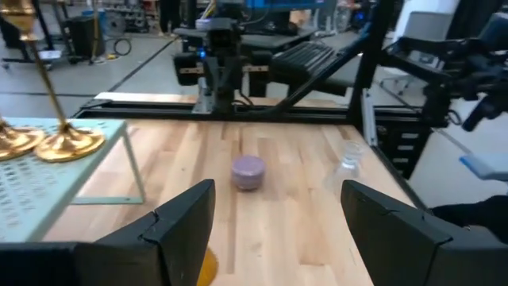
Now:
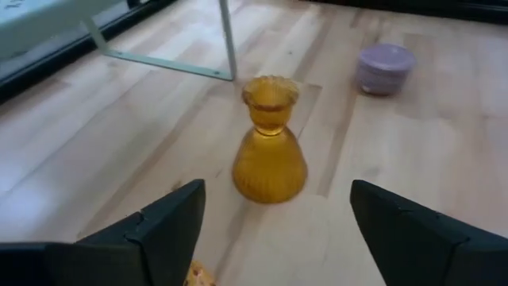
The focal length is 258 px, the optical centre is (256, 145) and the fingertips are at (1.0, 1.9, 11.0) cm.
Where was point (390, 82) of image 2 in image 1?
[255, 181]
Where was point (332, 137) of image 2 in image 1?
[227, 229]
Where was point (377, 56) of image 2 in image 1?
[243, 167]
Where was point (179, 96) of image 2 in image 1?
[100, 227]
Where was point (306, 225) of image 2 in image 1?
out of view
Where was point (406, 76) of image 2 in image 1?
[263, 175]
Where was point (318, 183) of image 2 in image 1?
[226, 265]
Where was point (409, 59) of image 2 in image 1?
[261, 165]
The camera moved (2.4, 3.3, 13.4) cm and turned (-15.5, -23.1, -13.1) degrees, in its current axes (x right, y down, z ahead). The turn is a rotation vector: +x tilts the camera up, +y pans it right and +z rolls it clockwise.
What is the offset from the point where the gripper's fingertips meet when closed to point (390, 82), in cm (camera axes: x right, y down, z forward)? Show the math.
In image 1: (255, 181)
Lens distortion: small
With the camera's turn undone = (255, 181) rotated by (15.5, 23.1, 13.1) degrees = (364, 122)
Parallax in y = 122 - 82 = 40 px
Pixels from centre = 122 - 145 = -23 px
Depth = (focal length * move down - pixels from centre * move ahead) / parallax = (258 * 3.3 - (-23) * 13.4) / 40 = (851.4 - (-308.2)) / 40 = 1159.6 / 40 = 29.0 cm
Right of the camera: about 15.3 cm
Down from the camera: about -7.2 cm
Offset = (right, down, depth) - fingertips = (15.3, -7.2, 29.0) - (1.0, 1.9, 11.0) = (14.3, -9.1, 18.0) cm
Between the fingers? no
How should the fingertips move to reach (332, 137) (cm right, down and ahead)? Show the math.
In image 1: (227, 229)
Lens distortion: small
With the camera's turn undone = (227, 229) rotated by (15.5, 23.1, 13.1) degrees = (322, 161)
Parallax in y = 161 - 137 = 24 px
Pixels from centre = 161 - 145 = 16 px
Depth = (focal length * move down - pixels from centre * move ahead) / parallax = (258 * 3.3 - 16 * 13.4) / 24 = (851.4 - 214.4) / 24 = 637 / 24 = 26.5 cm
Right of the camera = (x - centre x) * depth / focal length = (332 - 256) * 26.5 / 258 = 7.8 cm
Down from the camera = (y - centre y) * depth / focal length = (137 - 145) * 26.5 / 258 = -0.8 cm
Offset = (right, down, depth) - fingertips = (7.8, -0.8, 26.5) - (1.0, 1.9, 11.0) = (6.8, -2.7, 15.5) cm
Between the fingers? no
